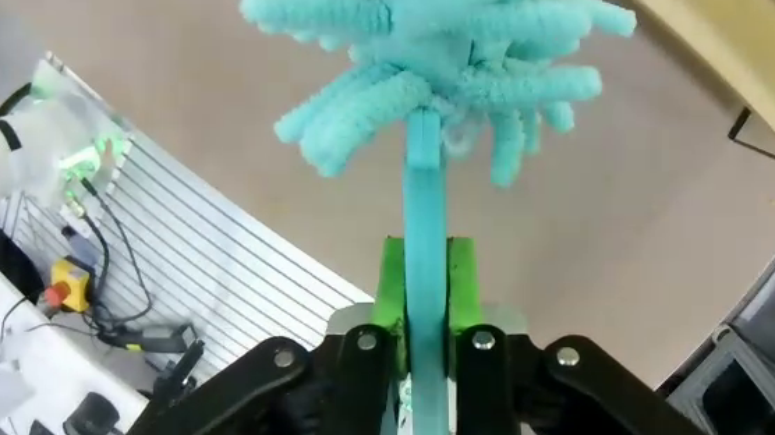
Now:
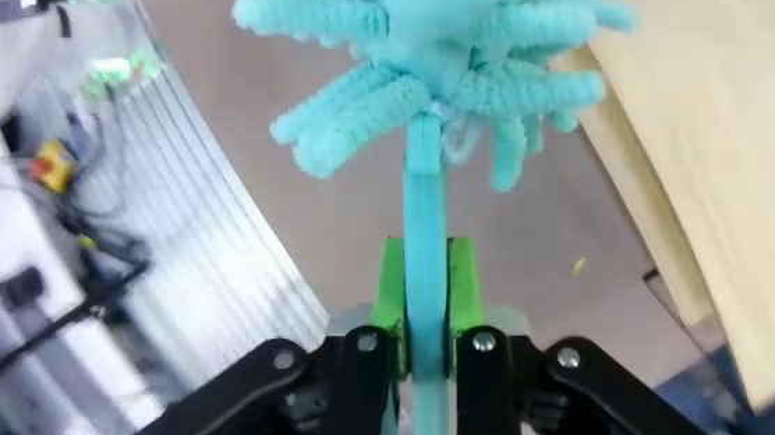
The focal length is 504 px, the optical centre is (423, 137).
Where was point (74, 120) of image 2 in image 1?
[70, 232]
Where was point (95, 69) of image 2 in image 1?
[64, 169]
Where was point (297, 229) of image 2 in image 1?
[333, 245]
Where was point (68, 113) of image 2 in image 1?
[62, 228]
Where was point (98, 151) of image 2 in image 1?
[104, 252]
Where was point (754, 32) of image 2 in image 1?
out of view
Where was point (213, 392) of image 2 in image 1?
on the gripper
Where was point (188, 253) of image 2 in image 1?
[239, 317]
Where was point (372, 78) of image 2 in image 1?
moved
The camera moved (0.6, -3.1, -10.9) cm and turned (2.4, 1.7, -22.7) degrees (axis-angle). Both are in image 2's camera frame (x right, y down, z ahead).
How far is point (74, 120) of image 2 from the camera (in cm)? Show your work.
Same point in image 1: (70, 232)
Lens distortion: too large to triangulate
Estimated depth: about 85.9 cm
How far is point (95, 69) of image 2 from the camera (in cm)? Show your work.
Same point in image 1: (64, 169)
Lens distortion: too large to triangulate
Estimated depth: about 75.1 cm
